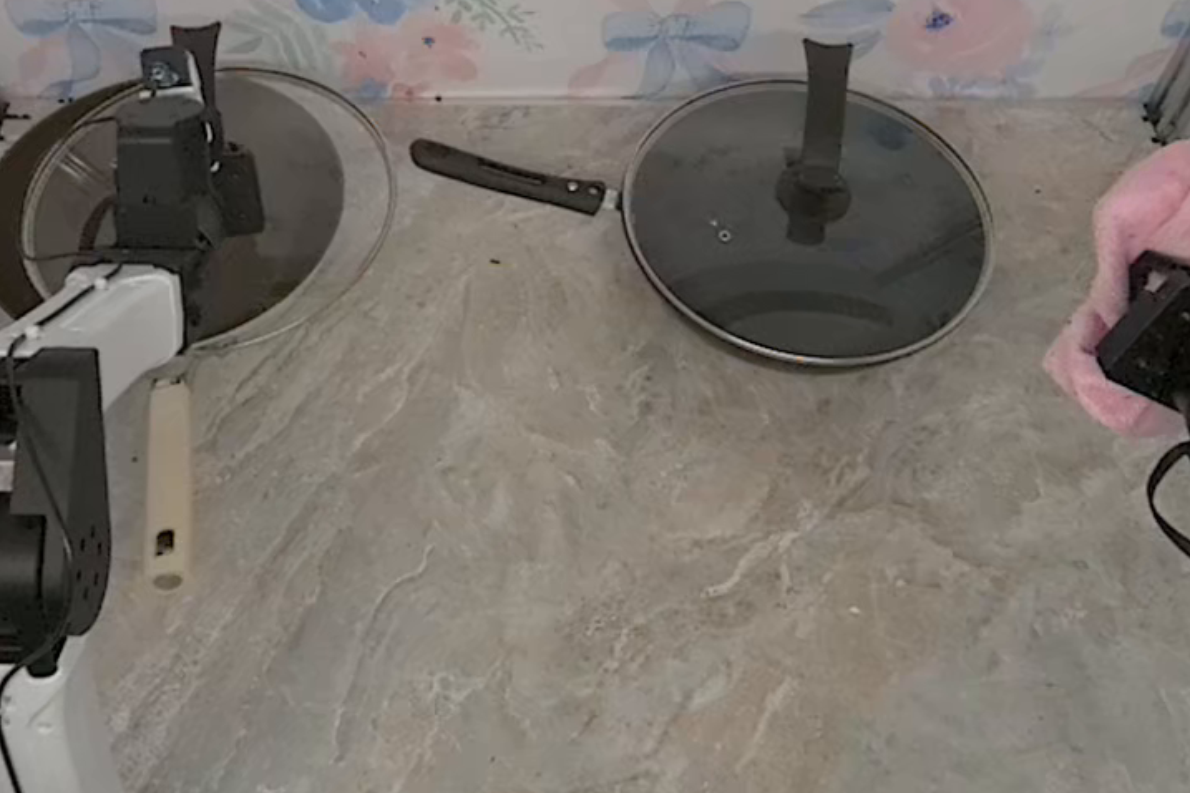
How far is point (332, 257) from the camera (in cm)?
100.5
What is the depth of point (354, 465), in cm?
99.0
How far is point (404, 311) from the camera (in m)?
1.082
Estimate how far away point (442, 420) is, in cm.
101.6
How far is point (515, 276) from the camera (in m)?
1.108
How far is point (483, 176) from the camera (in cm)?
105.0
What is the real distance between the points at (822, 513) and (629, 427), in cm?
16.4
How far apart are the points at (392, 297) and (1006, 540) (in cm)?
53.6
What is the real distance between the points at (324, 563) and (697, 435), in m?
0.312
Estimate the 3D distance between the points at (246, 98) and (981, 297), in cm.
65.4
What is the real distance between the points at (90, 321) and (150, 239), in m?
0.166
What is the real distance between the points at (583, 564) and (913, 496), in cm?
26.8
